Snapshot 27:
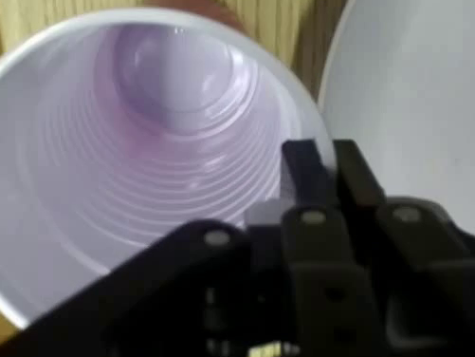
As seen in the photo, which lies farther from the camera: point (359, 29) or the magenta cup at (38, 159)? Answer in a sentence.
Point (359, 29) is more distant.

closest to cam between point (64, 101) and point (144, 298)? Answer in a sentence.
Point (144, 298) is closest.

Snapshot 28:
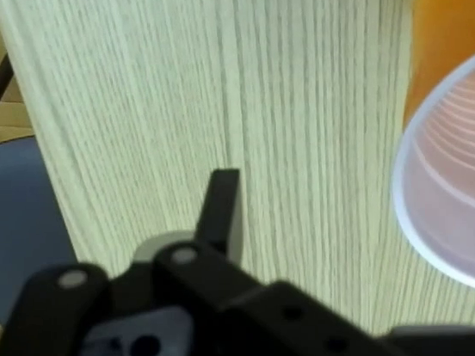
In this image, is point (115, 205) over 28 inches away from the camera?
No

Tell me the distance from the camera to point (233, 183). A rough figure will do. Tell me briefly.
Around 6 inches.

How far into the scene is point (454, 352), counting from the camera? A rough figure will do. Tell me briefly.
Looks like 4 inches.

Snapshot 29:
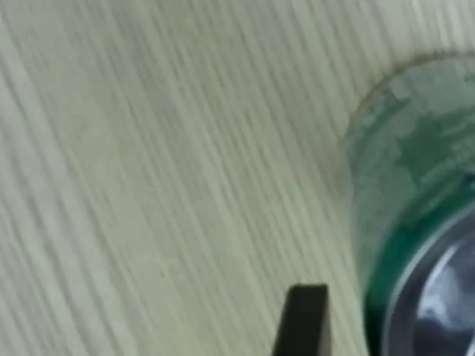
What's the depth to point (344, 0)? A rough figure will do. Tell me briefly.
Depth: 8 inches.

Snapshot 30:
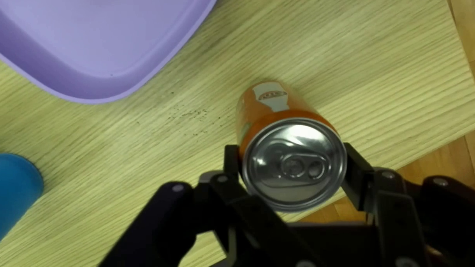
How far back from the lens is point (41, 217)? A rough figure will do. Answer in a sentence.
I'd say 11 inches.

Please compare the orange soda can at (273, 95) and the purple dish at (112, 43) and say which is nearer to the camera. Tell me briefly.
Looks like the orange soda can.

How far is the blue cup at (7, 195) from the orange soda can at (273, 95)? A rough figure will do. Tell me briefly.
Estimated: 9 inches.

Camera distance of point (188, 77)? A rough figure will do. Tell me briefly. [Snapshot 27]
Around 10 inches.

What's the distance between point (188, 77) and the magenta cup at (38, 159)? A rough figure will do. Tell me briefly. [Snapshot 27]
Best guess: 3 inches.

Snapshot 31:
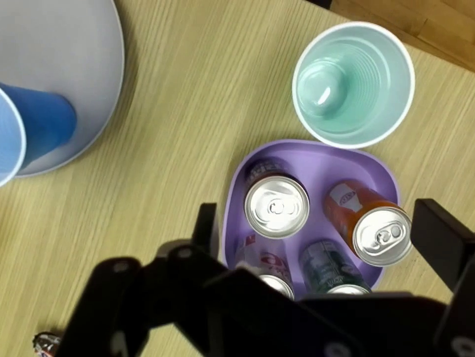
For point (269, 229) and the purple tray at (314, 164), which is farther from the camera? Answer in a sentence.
The farther one is the purple tray at (314, 164).

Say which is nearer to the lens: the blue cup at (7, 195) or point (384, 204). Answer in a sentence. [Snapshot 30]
Point (384, 204) is in front.

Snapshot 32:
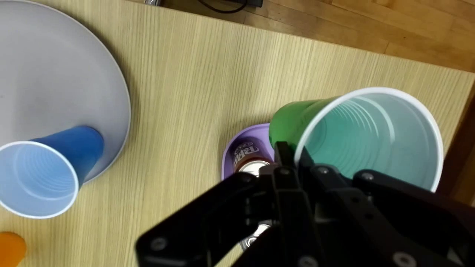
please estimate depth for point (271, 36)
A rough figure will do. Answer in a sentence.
That's 16 inches.

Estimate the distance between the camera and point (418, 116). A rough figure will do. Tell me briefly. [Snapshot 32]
Approximately 6 inches.

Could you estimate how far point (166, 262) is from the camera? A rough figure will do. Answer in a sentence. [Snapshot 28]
The depth is 5 inches.

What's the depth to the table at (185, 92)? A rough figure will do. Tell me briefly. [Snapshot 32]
Maybe 16 inches.

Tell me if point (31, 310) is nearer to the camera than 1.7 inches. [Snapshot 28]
No

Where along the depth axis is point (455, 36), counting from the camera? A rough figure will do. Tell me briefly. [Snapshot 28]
6 inches from the camera.

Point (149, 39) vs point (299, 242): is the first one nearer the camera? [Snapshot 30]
No

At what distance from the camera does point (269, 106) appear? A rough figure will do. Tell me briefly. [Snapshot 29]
Estimated at 9 inches.

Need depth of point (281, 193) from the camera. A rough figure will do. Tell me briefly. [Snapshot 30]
Roughly 6 inches.

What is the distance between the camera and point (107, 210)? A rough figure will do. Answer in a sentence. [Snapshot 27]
I'd say 8 inches.

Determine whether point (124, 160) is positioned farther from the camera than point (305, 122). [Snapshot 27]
Yes

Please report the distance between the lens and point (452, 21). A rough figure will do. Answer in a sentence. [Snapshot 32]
It's about 47 inches away.

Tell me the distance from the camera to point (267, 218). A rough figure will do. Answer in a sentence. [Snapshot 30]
That's 4 inches.

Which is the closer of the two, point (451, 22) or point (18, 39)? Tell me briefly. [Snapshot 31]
Going with point (18, 39).

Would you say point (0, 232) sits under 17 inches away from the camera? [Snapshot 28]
No

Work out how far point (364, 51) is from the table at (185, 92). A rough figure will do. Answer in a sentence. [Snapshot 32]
It's about 11 inches.

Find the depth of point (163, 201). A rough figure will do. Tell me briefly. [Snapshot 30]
4 inches.

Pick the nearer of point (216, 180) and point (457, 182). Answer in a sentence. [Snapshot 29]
Point (457, 182) is in front.

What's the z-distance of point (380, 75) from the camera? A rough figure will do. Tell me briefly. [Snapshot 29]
Looks like 9 inches.

